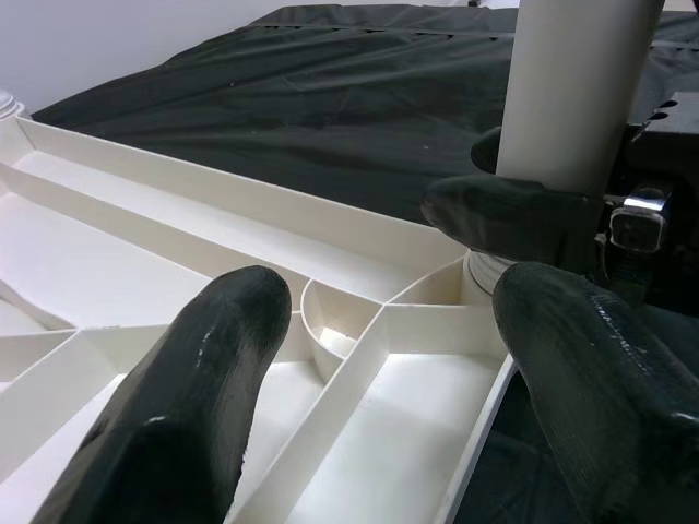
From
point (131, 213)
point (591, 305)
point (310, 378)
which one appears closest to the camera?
point (591, 305)

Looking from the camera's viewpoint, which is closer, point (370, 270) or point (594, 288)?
point (594, 288)

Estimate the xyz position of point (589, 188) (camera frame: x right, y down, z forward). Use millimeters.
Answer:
(67, -20, 127)

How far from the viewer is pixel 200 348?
0.210 ft

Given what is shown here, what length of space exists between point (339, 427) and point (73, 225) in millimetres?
225

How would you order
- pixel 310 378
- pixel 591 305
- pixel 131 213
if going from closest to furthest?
pixel 591 305
pixel 310 378
pixel 131 213

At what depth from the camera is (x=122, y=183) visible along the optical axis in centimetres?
30.4

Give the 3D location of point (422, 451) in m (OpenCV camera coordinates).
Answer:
(0.020, 0.059, 0.135)

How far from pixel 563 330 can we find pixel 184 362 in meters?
0.058

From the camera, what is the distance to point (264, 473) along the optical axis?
0.412ft

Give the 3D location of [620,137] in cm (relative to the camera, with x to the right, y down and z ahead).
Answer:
(7.5, -3.4, 12.4)

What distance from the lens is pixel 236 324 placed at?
73mm

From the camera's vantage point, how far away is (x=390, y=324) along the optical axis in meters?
0.163

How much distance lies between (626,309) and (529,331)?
0.017 metres

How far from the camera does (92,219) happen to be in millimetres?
269

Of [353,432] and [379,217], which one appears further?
[379,217]

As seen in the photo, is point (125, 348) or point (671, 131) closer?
point (671, 131)

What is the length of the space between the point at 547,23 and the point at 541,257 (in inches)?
2.38

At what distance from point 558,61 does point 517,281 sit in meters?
0.061

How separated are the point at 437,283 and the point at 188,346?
0.130 m

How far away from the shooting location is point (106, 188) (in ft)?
0.985

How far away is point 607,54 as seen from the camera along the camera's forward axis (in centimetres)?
10.7

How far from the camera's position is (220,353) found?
65mm
